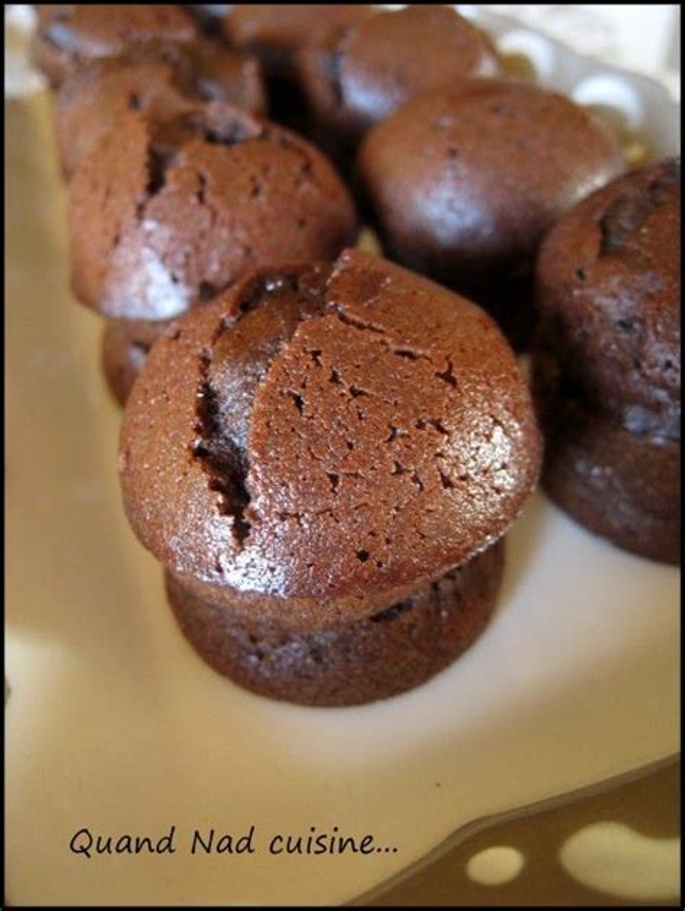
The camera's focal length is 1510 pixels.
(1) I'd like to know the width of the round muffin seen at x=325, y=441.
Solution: 0.050 metres wide.
